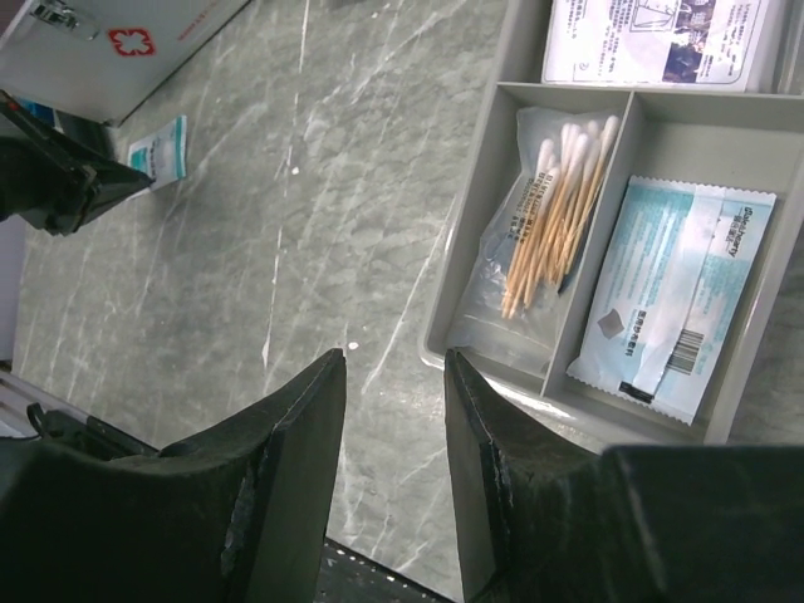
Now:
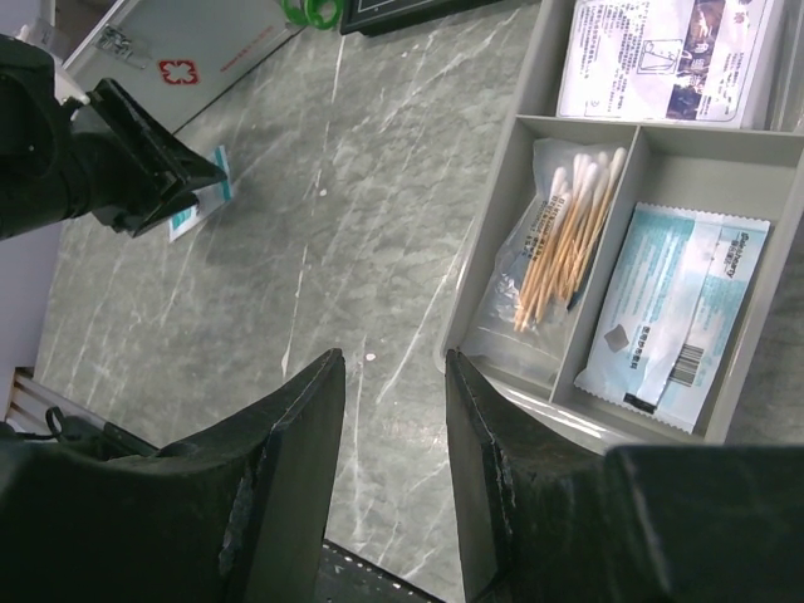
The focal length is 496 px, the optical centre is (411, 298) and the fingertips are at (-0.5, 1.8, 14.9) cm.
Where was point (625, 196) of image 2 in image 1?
[618, 169]
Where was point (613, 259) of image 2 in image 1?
[606, 238]
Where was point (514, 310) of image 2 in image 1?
[501, 297]
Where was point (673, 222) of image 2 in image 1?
[671, 197]
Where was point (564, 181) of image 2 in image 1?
[552, 155]
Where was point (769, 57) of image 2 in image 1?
[778, 8]
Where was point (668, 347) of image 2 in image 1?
[666, 332]
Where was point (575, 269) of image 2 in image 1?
[566, 250]
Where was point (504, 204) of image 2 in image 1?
[487, 181]
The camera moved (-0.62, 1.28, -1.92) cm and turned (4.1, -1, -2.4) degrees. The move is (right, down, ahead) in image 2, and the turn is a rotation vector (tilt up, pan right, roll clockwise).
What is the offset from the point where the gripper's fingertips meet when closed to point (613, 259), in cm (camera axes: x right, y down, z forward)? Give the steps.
Match in image 1: (606, 238)
Lens distortion: small
With the camera's turn undone = (606, 238) rotated by (-4.1, 1, 2.4) degrees = (617, 282)
Disparity in y = 282 - 259 = 23 px
Pixels from centre = 282 - 298 = -16 px
Depth = (focal length * move down - pixels from centre * move ahead) / disparity = (496 * 1.28 - (-16) * (-1.92)) / 23 = (634.88 - 30.72) / 23 = 604.16 / 23 = 26.3 cm
Right of the camera = (x - centre x) * depth / focal length = (613 - 411) * 26.3 / 496 = 10.7 cm
Down from the camera = (y - centre y) * depth / focal length = (259 - 298) * 26.3 / 496 = -2.1 cm
From the fingertips = (right, down, depth) - fingertips = (10.7, -2.1, 26.3) - (-0.5, 1.8, 14.9) = (11.2, -3.9, 11.4) cm
Between the fingers? no
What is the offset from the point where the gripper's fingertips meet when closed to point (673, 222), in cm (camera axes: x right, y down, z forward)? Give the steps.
Match in image 1: (671, 197)
Lens distortion: small
With the camera's turn undone = (671, 197) rotated by (-4.1, 1, 2.4) degrees = (682, 244)
Disparity in y = 244 - 222 = 22 px
Pixels from centre = 244 - 298 = -54 px
Depth = (focal length * move down - pixels from centre * move ahead) / disparity = (496 * 1.28 - (-54) * (-1.92)) / 22 = (634.88 - 103.68) / 22 = 531.2 / 22 = 24.1 cm
Right of the camera ≈ 12.9 cm
Down from the camera ≈ -3.7 cm
From the fingertips = (right, down, depth) - fingertips = (12.9, -3.7, 24.1) - (-0.5, 1.8, 14.9) = (13.4, -5.5, 9.2) cm
Between the fingers? no
